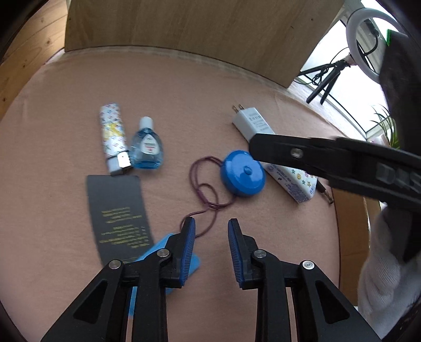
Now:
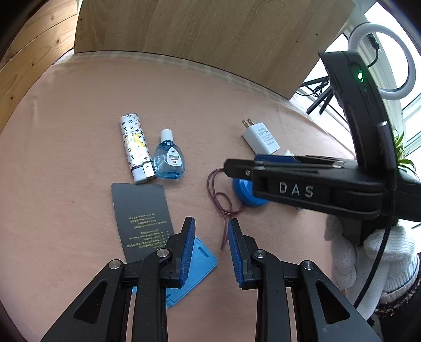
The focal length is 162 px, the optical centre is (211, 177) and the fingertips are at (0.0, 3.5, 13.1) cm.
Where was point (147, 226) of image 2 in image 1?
[120, 221]
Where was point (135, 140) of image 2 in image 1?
[111, 130]
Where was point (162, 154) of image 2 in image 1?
[138, 142]
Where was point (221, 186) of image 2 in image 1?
[205, 176]
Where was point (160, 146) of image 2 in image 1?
[138, 134]
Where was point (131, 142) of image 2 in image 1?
[108, 132]
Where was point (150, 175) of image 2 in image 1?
[126, 165]
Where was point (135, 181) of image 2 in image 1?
[110, 172]
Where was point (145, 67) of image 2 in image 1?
[132, 59]
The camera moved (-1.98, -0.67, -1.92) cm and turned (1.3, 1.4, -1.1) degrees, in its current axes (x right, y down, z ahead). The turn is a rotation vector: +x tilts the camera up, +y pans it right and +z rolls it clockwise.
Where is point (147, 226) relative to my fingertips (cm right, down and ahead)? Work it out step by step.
In image 1: (120, 221)
Lens distortion: too large to triangulate
Depth ≈ 13.0 cm
Right of the camera ≈ -5.6 cm
Down from the camera ≈ 4.3 cm
From the fingertips = (right, down, depth) - fingertips = (-5.6, 4.3, 13.0) - (0.0, 3.5, 13.1) = (-5.6, 0.8, -0.1) cm
Is that point where the fingertips would close? no
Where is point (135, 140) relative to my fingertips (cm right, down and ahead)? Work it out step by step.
In image 1: (111, 130)
Lens distortion: too large to triangulate
Depth ≈ 14.4 cm
Right of the camera ≈ -7.5 cm
Down from the camera ≈ -3.7 cm
From the fingertips = (right, down, depth) - fingertips = (-7.5, -3.7, 14.4) - (0.0, 3.5, 13.1) = (-7.5, -7.2, 1.3) cm
Is that point where the fingertips would close? no
